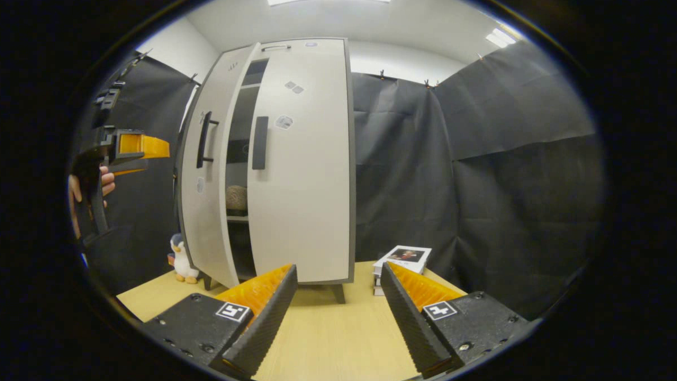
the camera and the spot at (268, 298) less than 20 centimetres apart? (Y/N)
Y
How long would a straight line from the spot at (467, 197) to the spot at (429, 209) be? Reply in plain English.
I get 27.6 centimetres.
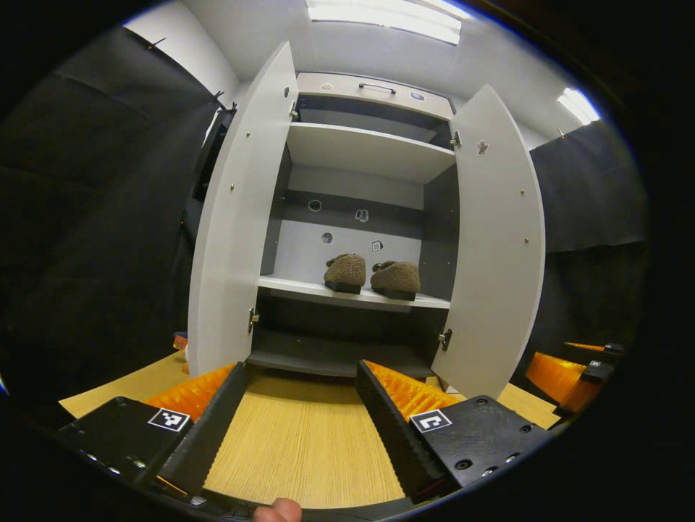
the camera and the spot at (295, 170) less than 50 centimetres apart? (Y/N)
N
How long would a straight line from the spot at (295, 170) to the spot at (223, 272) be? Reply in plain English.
I get 61.1 centimetres.
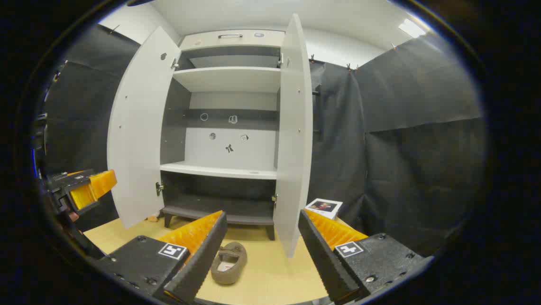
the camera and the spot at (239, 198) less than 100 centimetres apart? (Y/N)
Y
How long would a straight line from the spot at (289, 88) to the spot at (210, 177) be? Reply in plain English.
I get 61.9 centimetres.
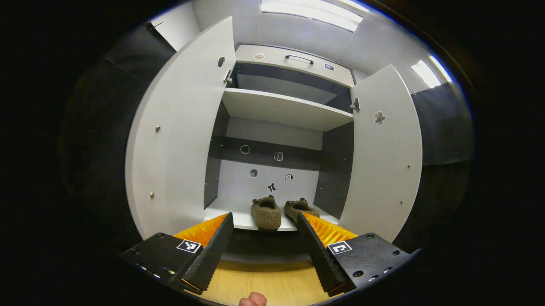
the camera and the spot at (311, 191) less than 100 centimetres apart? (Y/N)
Y
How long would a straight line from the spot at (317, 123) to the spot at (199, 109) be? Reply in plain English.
I get 46.5 centimetres.
